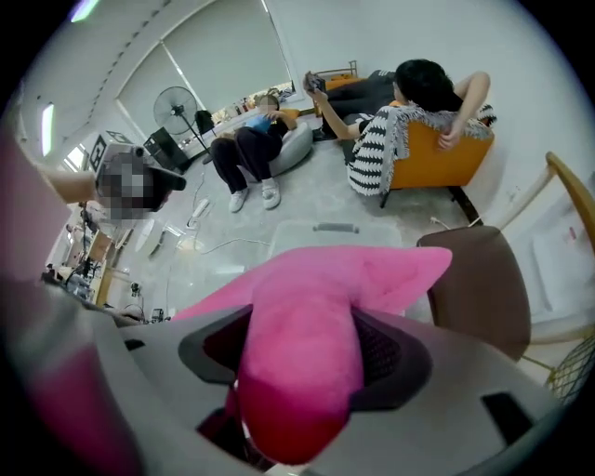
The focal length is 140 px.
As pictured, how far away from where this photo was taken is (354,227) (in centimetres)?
46.5

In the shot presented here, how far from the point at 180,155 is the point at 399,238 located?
393.1 cm

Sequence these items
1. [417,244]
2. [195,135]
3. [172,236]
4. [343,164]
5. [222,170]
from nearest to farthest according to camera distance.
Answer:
[417,244] → [222,170] → [343,164] → [172,236] → [195,135]

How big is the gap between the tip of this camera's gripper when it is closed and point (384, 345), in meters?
0.072

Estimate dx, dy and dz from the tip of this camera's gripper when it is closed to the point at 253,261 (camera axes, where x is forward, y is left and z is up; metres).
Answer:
(0.717, 0.286, -0.087)

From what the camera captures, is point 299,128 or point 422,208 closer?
point 422,208

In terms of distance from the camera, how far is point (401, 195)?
0.778 meters

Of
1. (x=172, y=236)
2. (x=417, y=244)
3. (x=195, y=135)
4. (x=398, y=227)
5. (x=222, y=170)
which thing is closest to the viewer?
(x=417, y=244)

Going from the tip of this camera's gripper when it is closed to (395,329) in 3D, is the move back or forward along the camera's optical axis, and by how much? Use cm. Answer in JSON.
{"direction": "back", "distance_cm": 3.9}

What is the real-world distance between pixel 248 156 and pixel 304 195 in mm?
463

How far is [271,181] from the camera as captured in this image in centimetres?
98.6

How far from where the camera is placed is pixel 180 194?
67.15 inches

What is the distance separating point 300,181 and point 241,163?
1.569 ft

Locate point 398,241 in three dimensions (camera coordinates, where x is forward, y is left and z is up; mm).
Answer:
(389, -304, -7)

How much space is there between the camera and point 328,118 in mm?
566

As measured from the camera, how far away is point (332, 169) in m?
1.041

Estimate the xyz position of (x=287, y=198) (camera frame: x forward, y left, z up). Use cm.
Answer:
(100.1, 10.0, 29.7)

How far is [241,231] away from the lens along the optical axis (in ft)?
3.169

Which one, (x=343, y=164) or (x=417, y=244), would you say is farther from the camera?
(x=343, y=164)

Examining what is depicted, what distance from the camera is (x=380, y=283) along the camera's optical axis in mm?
130

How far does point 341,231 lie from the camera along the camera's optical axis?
1.646ft

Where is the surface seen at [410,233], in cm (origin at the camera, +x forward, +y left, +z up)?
(65.6, -59.8, 2.8)

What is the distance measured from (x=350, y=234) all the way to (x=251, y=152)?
2.605 feet

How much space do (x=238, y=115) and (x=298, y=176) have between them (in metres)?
2.098

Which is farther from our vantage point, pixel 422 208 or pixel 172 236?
pixel 172 236

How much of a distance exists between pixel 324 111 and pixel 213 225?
3.780 feet

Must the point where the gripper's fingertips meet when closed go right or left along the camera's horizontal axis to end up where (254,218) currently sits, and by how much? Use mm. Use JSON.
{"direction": "left", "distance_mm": 338}
